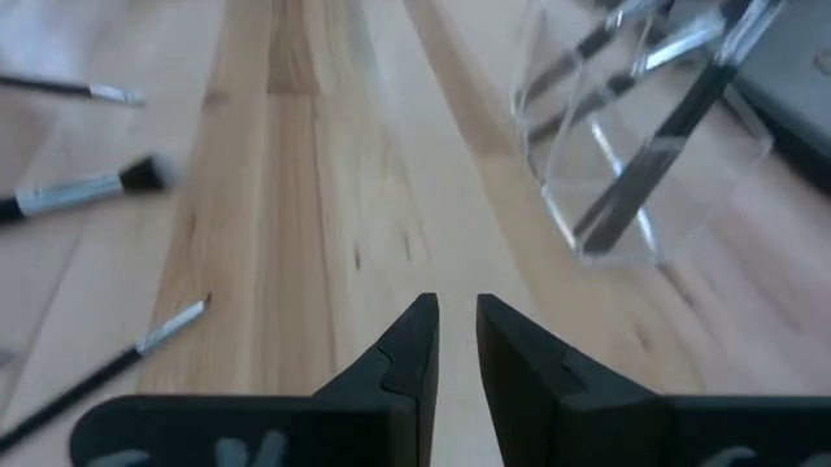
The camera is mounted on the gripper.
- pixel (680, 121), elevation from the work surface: 2.6 inches
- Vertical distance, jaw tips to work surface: 3.1 inches
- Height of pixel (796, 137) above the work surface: 0.6 inches
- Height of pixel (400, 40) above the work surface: 0.0 inches
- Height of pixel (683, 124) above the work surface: 2.6 inches
